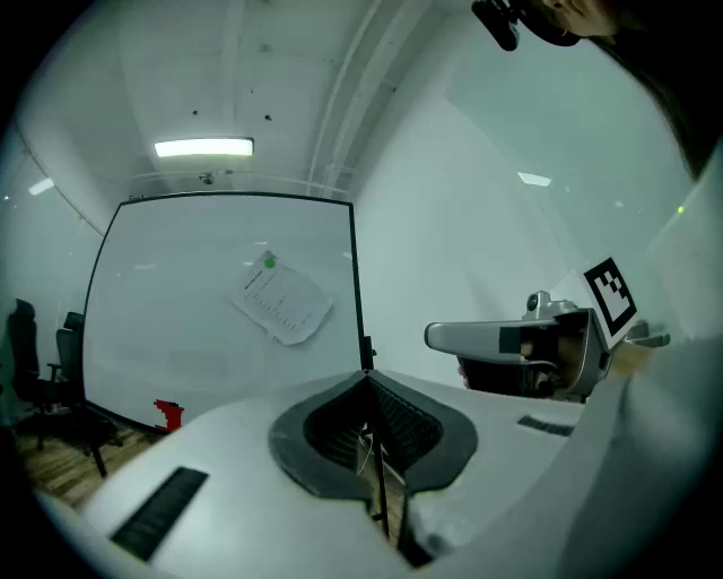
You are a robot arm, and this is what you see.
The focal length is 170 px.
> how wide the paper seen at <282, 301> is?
Best guess: 0.214 m.
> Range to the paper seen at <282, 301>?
It's roughly 0.512 m from the lens.
